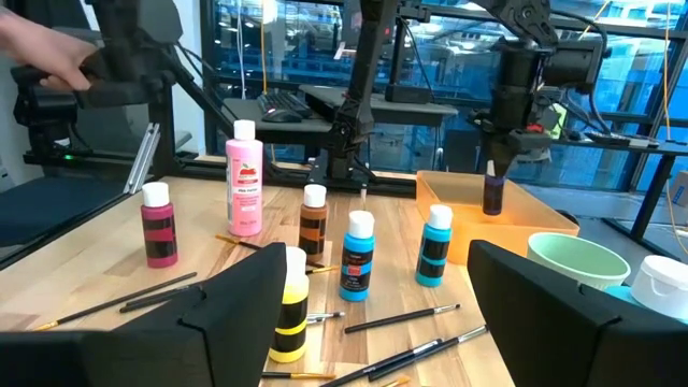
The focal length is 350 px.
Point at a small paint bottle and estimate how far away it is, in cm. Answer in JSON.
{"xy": [359, 240], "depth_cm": 36.3}
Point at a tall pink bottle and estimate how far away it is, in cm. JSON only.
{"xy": [244, 146], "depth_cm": 46.6}
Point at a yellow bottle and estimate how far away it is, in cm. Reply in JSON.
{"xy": [287, 348], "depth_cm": 29.7}
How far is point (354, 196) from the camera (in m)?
0.72
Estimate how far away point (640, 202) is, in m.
3.40
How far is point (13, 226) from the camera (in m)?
1.03
